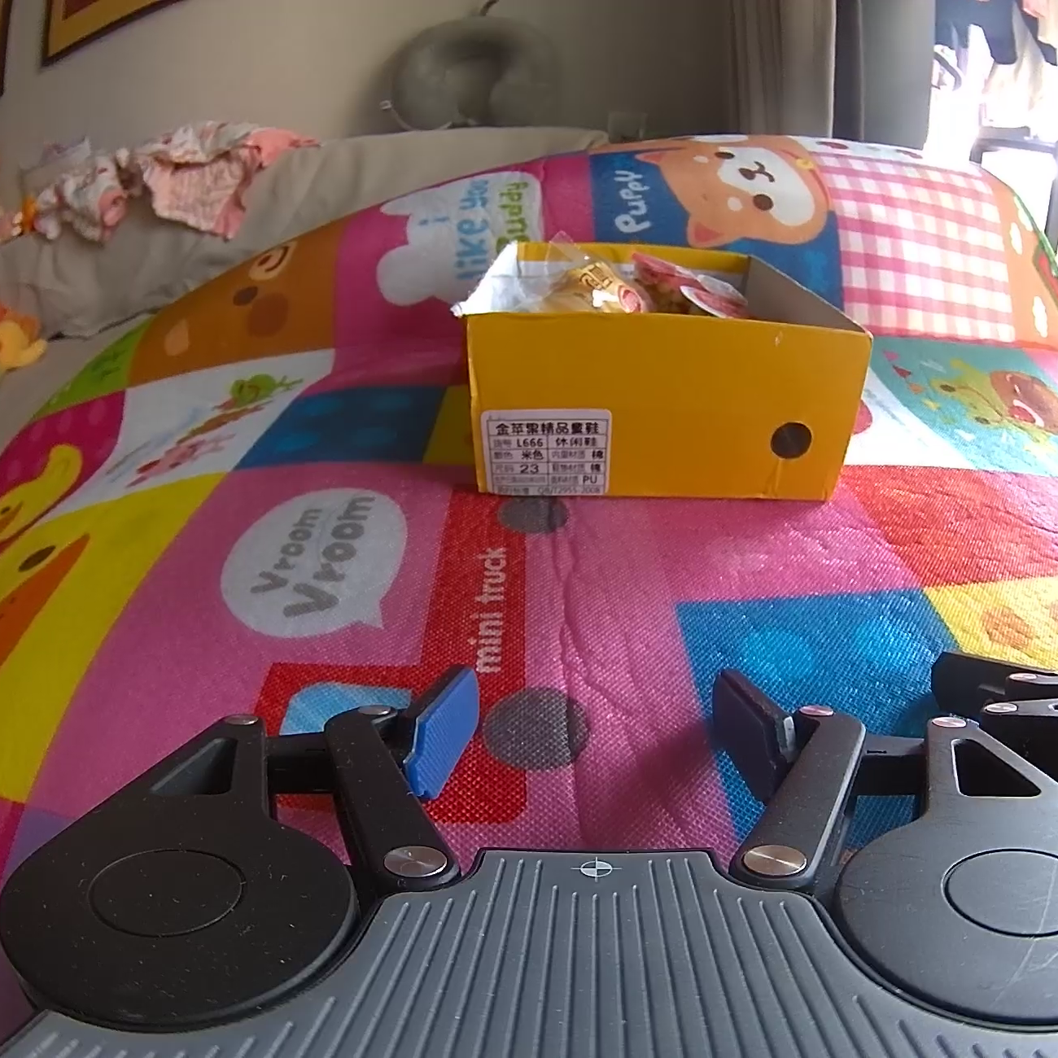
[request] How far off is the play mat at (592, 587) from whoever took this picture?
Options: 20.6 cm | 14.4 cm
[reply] 20.6 cm
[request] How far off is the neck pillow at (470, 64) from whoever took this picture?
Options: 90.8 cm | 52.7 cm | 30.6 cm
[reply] 90.8 cm
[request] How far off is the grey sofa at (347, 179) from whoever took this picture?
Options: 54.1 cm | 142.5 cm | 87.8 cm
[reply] 87.8 cm
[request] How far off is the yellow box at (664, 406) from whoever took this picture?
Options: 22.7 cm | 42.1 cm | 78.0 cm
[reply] 22.7 cm
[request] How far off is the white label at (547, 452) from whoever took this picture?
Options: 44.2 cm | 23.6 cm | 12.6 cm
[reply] 23.6 cm
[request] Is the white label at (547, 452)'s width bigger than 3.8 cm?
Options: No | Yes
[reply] Yes
